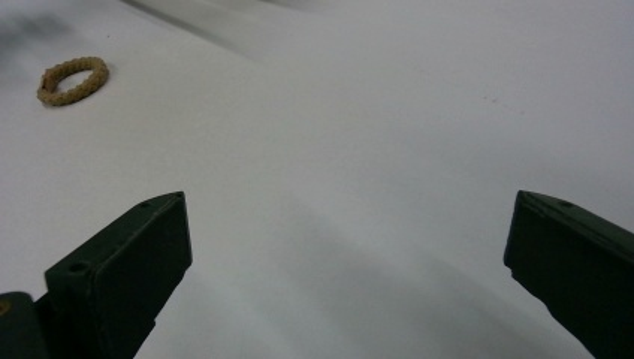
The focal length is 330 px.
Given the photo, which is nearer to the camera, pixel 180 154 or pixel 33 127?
pixel 180 154

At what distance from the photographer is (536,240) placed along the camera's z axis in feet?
0.258

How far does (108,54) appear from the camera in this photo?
0.282 meters

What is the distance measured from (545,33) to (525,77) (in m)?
0.046

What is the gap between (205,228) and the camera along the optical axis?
15.3 centimetres

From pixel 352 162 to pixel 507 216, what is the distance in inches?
2.81

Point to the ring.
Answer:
[72,80]

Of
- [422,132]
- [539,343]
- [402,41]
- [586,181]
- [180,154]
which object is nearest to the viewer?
[539,343]

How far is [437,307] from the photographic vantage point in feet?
0.378

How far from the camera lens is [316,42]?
0.237 meters

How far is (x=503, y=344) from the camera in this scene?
0.105 meters

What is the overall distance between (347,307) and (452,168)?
7.9cm

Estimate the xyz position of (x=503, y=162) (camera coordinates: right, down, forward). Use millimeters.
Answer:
(85, -8, 148)

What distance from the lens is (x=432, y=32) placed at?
0.220 metres

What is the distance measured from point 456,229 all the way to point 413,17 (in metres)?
0.174

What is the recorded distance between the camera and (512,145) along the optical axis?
0.500 feet

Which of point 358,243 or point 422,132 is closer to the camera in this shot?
point 358,243

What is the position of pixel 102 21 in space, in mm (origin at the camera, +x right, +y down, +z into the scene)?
(-219, -161, 330)
